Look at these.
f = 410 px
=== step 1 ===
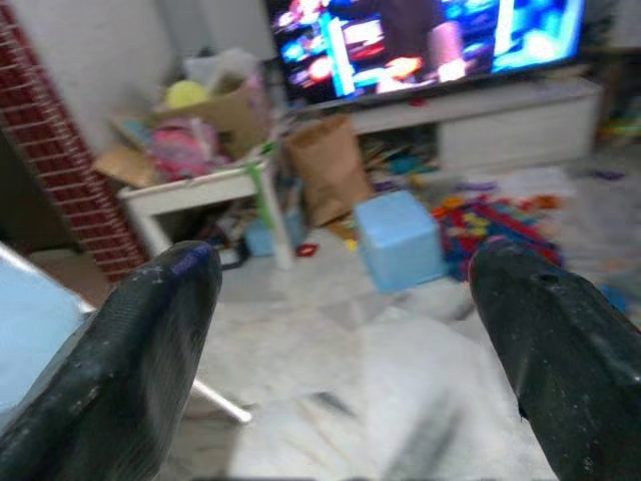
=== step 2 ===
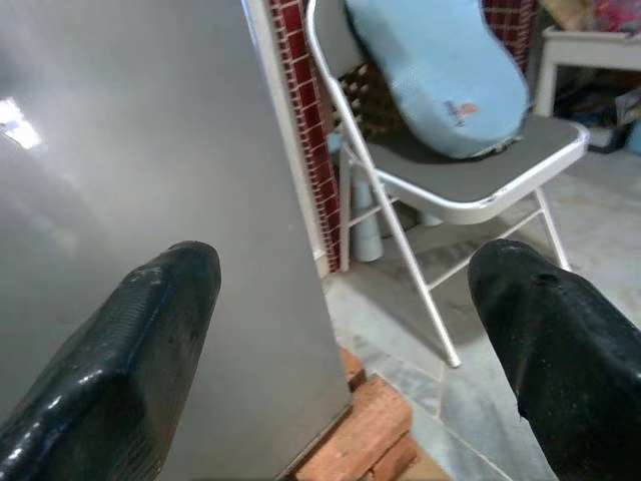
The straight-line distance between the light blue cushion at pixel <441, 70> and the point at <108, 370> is 769 mm.
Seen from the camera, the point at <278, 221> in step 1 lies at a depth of 1247 mm.
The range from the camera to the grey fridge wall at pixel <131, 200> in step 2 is 272 mm.
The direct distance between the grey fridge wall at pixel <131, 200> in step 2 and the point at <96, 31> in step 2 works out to 102 mm.
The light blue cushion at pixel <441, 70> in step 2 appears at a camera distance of 714 mm.
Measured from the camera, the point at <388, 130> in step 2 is 899 mm away.
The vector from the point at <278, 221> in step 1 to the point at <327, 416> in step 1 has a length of 586 mm.
